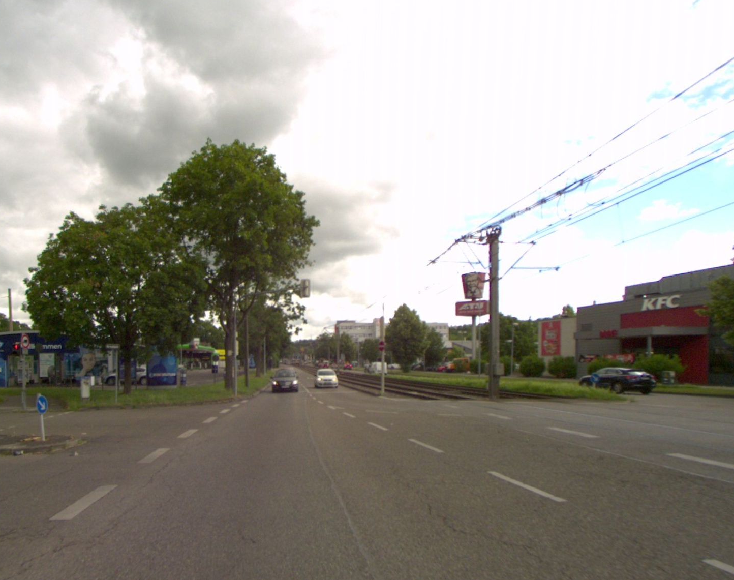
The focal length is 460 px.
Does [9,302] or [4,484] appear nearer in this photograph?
[4,484]

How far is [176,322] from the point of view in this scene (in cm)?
1992

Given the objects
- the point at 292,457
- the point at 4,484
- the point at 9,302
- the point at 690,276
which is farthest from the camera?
the point at 690,276

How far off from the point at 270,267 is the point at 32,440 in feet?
56.0

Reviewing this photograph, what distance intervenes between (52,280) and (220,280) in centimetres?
1116

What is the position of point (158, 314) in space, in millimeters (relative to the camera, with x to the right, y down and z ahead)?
(-9047, 953, 18674)

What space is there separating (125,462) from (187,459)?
1.18m

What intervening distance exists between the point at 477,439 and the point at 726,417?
29.8 feet

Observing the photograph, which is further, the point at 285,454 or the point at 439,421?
the point at 439,421

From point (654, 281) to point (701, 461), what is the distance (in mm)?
48075

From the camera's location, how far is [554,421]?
44.6ft

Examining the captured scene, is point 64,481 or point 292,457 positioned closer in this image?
point 64,481

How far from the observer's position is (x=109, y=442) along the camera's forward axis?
9.92 meters

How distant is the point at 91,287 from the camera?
680 inches

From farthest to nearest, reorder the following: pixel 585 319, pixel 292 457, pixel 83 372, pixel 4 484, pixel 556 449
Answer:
1. pixel 585 319
2. pixel 83 372
3. pixel 556 449
4. pixel 292 457
5. pixel 4 484

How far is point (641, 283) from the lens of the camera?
52067 millimetres

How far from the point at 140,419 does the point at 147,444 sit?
592 centimetres

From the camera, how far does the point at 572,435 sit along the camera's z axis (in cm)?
1083

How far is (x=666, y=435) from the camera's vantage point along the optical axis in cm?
1108

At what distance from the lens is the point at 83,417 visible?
15031 millimetres

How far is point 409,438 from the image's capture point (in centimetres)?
1066

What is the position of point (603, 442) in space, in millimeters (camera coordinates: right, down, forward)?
(4581, 3118, 9957)

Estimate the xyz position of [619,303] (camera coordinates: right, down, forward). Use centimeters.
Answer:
(2400, 185, 5190)
